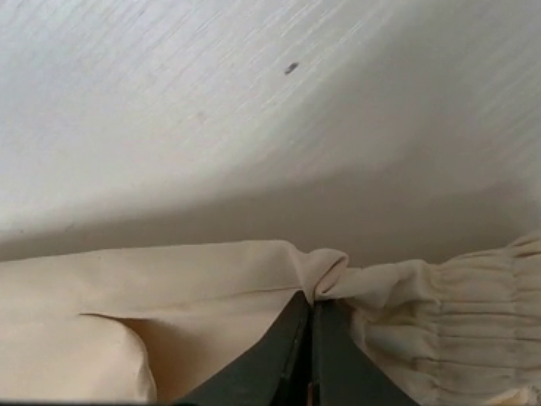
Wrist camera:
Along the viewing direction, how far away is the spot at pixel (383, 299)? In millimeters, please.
Around 151 millimeters.
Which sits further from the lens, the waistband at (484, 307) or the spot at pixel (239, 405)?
The waistband at (484, 307).
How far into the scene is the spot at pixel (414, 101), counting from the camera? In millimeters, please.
Around 153 millimeters.
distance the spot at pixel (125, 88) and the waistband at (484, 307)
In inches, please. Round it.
Around 5 inches.
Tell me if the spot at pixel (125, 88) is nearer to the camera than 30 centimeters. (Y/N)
Y.
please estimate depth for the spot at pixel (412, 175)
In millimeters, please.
Around 163 millimeters.
